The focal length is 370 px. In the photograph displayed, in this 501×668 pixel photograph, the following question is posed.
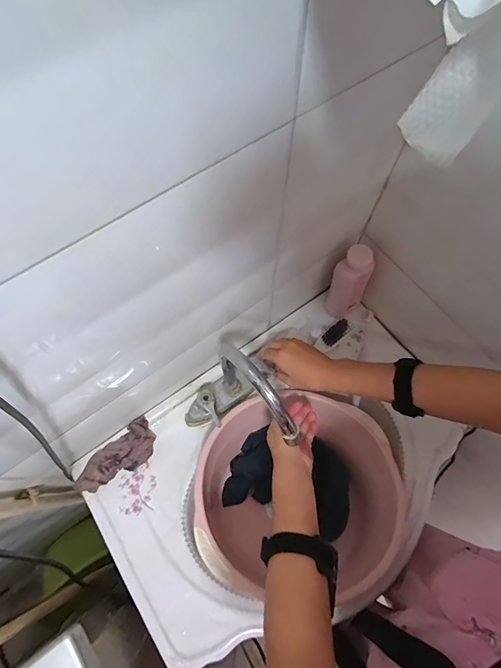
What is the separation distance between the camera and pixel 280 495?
448mm

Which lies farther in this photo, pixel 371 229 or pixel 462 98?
pixel 371 229

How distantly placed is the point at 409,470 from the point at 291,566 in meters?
0.364

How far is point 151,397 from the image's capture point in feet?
2.139

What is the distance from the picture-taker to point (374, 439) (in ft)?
2.077

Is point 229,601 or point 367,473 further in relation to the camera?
point 367,473

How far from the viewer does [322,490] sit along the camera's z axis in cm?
68.1

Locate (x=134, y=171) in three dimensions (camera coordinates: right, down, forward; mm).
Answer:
(-111, -155, 354)

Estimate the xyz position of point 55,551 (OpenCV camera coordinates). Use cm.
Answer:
(-55.5, 61.9, 105.7)

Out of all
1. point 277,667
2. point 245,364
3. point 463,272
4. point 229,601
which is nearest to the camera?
point 277,667

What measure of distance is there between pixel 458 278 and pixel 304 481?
0.346 meters

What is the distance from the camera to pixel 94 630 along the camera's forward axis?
0.535m

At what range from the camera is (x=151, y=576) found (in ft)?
1.880

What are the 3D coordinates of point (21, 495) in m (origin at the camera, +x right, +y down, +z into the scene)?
(-0.365, 0.257, 0.593)

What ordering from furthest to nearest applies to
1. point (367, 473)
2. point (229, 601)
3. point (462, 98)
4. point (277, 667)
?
point (367, 473)
point (229, 601)
point (277, 667)
point (462, 98)

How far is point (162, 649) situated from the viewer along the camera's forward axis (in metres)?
0.541

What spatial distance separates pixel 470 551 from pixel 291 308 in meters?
0.441

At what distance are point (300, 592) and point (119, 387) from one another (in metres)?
0.402

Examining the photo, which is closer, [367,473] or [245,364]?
[245,364]

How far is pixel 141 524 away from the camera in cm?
60.0

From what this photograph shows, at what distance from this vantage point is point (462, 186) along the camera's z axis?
1.401 feet

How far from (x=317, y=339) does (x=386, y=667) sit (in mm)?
483

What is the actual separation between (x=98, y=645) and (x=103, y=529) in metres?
0.154
